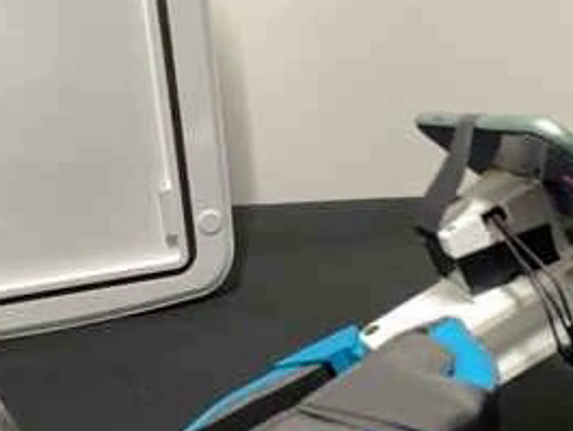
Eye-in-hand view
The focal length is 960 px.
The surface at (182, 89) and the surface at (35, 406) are 0.207 meters apart.
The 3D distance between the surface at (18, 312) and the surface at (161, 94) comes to 0.160 meters.
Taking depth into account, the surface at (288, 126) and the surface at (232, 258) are 0.175 meters apart.
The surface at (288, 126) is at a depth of 0.775 meters.
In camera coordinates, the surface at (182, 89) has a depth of 0.595 meters.
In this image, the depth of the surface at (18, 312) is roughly 0.597 meters.
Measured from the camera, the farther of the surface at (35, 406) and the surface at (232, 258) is the surface at (232, 258).
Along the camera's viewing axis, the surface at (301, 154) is 0.781 meters out.
